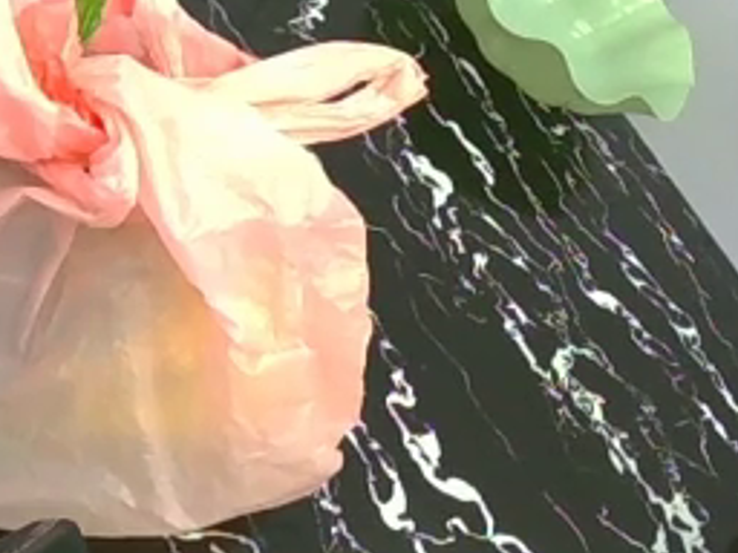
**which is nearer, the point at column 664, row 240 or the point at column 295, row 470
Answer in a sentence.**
Weighing the point at column 664, row 240 against the point at column 295, row 470 for camera distance, the nearer is the point at column 295, row 470.

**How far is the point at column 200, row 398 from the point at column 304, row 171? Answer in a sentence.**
The segment joining the point at column 200, row 398 and the point at column 304, row 171 has a length of 0.084 m.

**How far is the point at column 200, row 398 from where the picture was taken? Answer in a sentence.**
The image puts the point at column 200, row 398 at a depth of 0.380 m.

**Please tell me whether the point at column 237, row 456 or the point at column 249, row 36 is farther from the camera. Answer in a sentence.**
Between the point at column 237, row 456 and the point at column 249, row 36, the more distant from the lens is the point at column 249, row 36.

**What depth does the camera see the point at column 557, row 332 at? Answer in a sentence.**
From the viewpoint of this photo, the point at column 557, row 332 is 0.687 m away.

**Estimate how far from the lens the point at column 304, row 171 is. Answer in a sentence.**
The point at column 304, row 171 has a depth from the camera of 0.373 m.

